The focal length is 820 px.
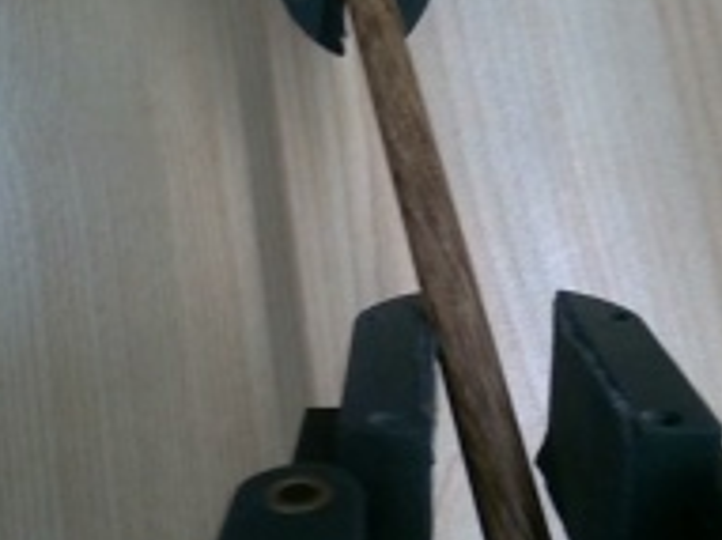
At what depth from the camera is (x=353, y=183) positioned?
0.538 ft

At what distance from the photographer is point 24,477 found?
0.149 meters

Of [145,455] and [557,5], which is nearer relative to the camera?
[145,455]

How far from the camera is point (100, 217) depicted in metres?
0.160

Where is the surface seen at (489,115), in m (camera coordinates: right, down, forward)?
(0.027, -0.031, 0.168)

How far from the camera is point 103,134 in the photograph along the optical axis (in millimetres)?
164

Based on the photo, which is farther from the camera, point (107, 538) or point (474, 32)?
point (474, 32)

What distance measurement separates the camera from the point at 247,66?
168 mm

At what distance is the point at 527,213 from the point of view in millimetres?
164

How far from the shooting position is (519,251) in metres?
0.162

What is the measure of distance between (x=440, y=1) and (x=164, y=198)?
7.0 centimetres

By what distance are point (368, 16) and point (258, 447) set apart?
8.0cm

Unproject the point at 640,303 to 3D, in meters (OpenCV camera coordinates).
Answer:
(0.056, 0.007, 0.161)

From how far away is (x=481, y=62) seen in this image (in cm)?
17.1

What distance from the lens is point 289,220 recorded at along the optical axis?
0.162 meters

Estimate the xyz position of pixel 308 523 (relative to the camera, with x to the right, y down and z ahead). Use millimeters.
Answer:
(-4, 19, 62)

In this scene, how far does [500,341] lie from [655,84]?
0.065 m

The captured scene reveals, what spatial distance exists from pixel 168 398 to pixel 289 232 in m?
0.039

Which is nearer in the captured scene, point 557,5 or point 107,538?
point 107,538

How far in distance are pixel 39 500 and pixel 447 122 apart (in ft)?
0.345

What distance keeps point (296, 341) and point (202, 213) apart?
0.101 feet
